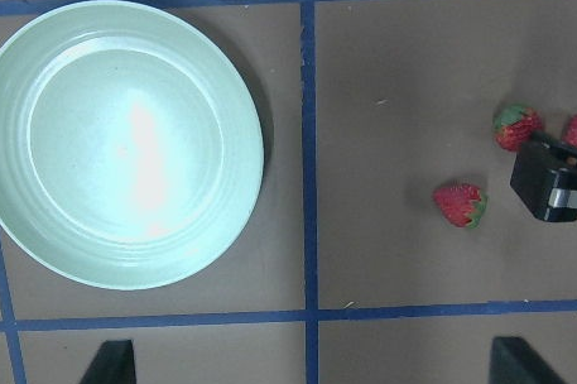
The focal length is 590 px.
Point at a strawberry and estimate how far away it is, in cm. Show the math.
Pixel: (462, 201)
Edge pixels: (434, 190), (483, 214)
Size in the image = sqrt((483 - 434)^2 + (214 - 190)^2) = 55 px
True size ≈ 3.8 cm
Depth = focal length * true size / size in the image = 590 * 3.8 / 55 = 40.8 cm
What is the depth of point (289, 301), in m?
0.46
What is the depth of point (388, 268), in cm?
45.2
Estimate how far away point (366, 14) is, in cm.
39.6
